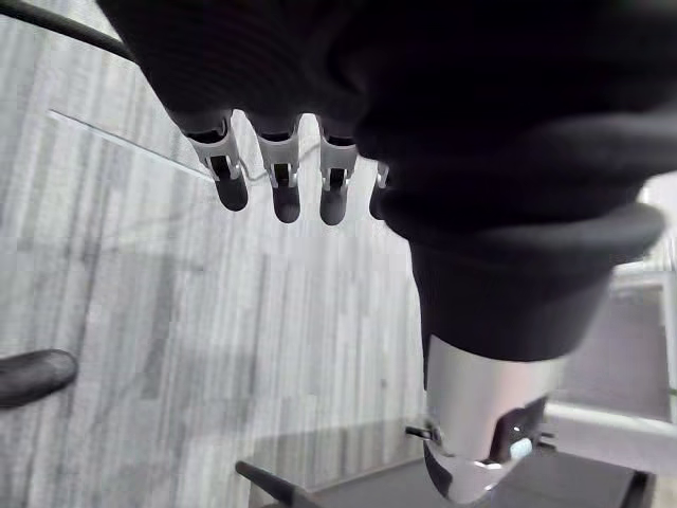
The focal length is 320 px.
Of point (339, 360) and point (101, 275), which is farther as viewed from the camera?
point (339, 360)

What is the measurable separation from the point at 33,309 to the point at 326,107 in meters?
0.67

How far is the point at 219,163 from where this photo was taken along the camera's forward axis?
0.457 feet

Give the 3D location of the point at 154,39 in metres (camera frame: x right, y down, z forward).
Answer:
(-0.037, -0.043, 0.060)

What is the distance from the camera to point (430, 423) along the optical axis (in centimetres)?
9.5

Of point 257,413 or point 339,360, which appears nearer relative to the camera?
point 257,413

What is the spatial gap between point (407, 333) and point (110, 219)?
972mm

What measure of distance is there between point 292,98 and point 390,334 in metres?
1.11

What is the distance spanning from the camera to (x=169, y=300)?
647 millimetres

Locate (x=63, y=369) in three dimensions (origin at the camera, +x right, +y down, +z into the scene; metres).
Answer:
(-0.468, 0.173, 0.522)

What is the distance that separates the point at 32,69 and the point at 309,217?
0.62 meters

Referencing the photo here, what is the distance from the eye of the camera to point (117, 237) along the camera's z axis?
0.60 meters

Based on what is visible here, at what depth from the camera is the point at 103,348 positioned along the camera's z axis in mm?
563

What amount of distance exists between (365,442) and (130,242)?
2.798ft

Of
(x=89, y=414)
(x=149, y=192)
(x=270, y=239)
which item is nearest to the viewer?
(x=89, y=414)

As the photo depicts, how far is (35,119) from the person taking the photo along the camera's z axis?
0.53 metres

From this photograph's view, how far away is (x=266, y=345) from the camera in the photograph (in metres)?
0.79

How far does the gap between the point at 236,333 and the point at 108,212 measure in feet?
1.15

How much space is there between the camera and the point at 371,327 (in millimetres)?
1067

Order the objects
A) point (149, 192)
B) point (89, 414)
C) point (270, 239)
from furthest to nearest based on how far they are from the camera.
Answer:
point (270, 239) → point (149, 192) → point (89, 414)

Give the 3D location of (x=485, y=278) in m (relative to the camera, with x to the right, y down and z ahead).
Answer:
(0.027, 0.003, 0.062)

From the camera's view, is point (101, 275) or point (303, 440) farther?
point (303, 440)

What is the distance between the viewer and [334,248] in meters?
0.99
